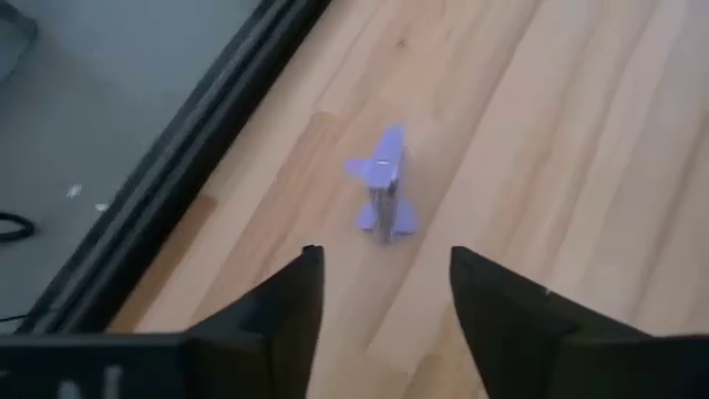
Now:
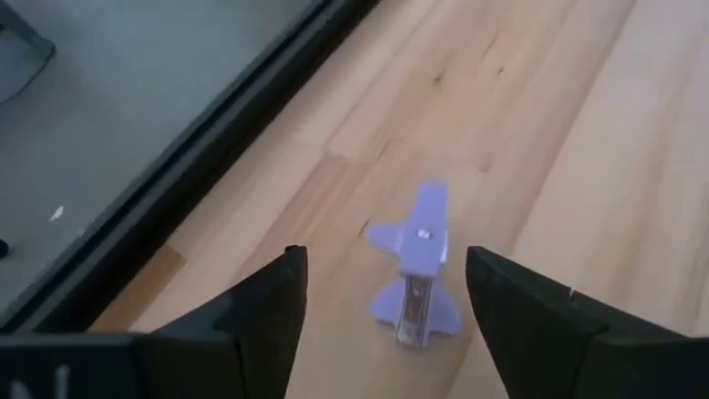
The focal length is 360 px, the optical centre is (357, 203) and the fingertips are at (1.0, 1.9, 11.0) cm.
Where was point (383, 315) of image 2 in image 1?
[365, 225]
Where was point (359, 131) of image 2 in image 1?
[341, 92]
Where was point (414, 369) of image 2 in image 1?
[385, 262]
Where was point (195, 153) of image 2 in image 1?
[210, 128]
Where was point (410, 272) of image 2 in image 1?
[374, 188]
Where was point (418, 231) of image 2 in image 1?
[379, 160]
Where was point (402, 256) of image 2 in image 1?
[369, 179]
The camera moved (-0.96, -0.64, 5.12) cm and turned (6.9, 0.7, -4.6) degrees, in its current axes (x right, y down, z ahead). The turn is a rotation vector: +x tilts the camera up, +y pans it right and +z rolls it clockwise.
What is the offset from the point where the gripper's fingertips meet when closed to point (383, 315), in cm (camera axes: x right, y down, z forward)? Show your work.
Match in image 1: (365, 225)
Lens distortion: small
Without the rotation = (365, 225) rotated by (-6.9, -0.7, 4.6) degrees = (357, 269)
Parallax in y = 269 - 315 = -46 px
Pixels from centre = 269 - 203 = 66 px
Depth = (focal length * move down - pixels from centre * move ahead) / parallax = (360 * (-0.64) - 66 * 5.12) / (-46) = (-230.4 - 337.92) / (-46) = -568.32 / (-46) = 12.4 cm
Right of the camera = (x - centre x) * depth / focal length = (383 - 357) * 12.4 / 360 = 0.9 cm
Down from the camera = (y - centre y) * depth / focal length = (315 - 203) * 12.4 / 360 = 3.9 cm
Offset = (right, down, depth) - fingertips = (0.9, 3.9, 12.4) - (1.0, 1.9, 11.0) = (-0.1, 2.0, 1.4) cm
Is that point where the fingertips would close? no
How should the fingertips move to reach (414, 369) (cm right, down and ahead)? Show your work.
Match in image 1: (385, 262)
Lens distortion: small
Without the rotation = (385, 262) rotated by (-6.9, -0.7, 4.6) degrees = (375, 309)
Parallax in y = 309 - 369 = -60 px
Pixels from centre = 309 - 203 = 106 px
Depth = (focal length * move down - pixels from centre * move ahead) / parallax = (360 * (-0.64) - 106 * 5.12) / (-60) = (-230.4 - 542.72) / (-60) = -773.12 / (-60) = 12.9 cm
Right of the camera = (x - centre x) * depth / focal length = (414 - 357) * 12.9 / 360 = 2.0 cm
Down from the camera = (y - centre y) * depth / focal length = (369 - 203) * 12.9 / 360 = 5.9 cm
Offset = (right, down, depth) - fingertips = (2.0, 5.9, 12.9) - (1.0, 1.9, 11.0) = (1.0, 4.0, 1.9) cm
Is that point where the fingertips would close? no
